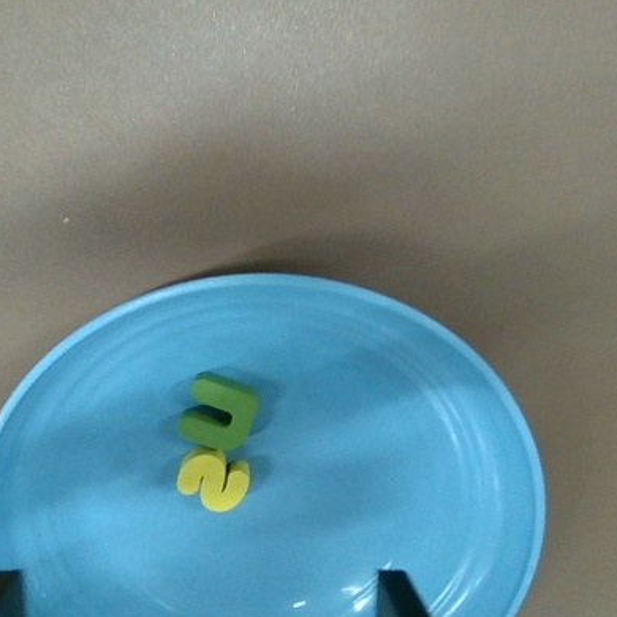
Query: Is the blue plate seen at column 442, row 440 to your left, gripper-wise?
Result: No
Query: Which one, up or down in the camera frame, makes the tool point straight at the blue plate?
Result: up
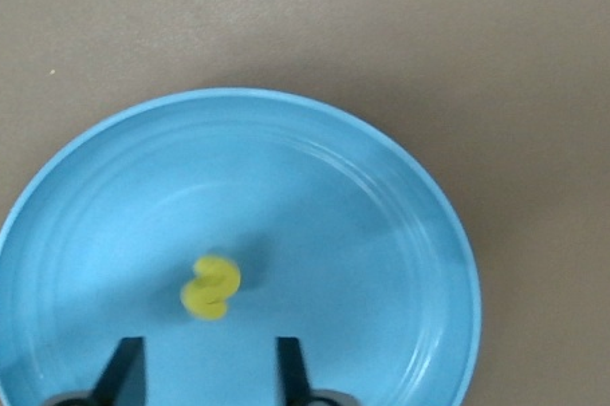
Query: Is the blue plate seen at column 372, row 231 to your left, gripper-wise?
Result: No
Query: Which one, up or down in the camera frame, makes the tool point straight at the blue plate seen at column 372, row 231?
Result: up
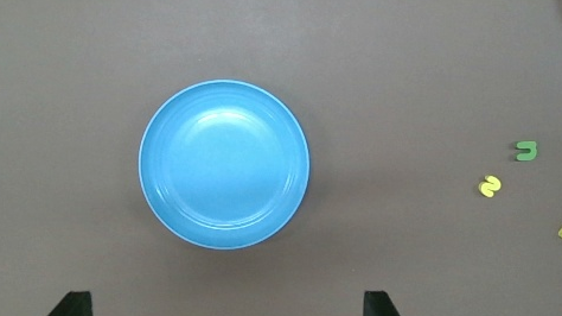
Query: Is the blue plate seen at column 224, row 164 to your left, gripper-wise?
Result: Yes
